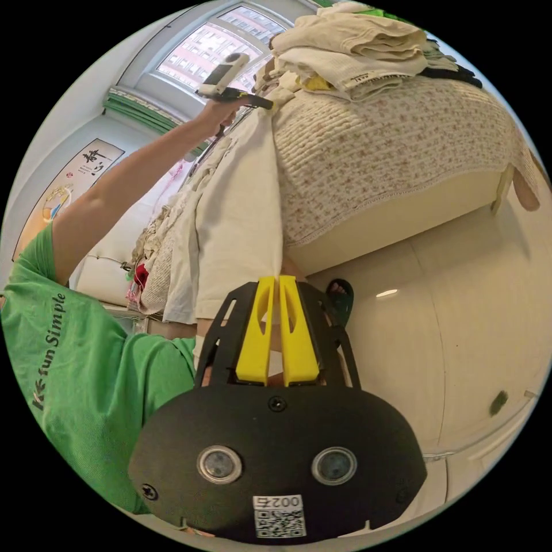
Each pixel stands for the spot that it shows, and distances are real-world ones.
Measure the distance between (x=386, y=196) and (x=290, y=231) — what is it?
26.3 centimetres

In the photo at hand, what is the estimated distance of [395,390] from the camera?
0.49 meters

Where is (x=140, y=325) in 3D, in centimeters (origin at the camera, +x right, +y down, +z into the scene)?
(-122.3, 40.3, 109.5)

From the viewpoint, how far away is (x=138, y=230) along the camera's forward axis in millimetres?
1319

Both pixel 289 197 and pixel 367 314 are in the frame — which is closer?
pixel 289 197

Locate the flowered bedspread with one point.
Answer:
[391,149]

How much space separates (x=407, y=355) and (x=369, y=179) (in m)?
0.69

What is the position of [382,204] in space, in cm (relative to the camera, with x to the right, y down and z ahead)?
(27.9, -20.3, 35.3)

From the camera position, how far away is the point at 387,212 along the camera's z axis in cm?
38.7

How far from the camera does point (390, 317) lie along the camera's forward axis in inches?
24.06

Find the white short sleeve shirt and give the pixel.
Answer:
(241, 213)

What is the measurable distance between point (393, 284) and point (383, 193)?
490 mm

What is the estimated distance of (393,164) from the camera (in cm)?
23.3

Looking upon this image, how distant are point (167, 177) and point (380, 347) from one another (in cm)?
291.5

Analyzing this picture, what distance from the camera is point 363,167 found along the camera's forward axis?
26.4 centimetres

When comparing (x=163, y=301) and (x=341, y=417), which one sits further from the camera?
(x=163, y=301)

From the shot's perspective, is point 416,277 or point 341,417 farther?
point 416,277

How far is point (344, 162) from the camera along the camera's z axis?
0.26 metres

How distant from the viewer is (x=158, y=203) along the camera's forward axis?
150.9 centimetres
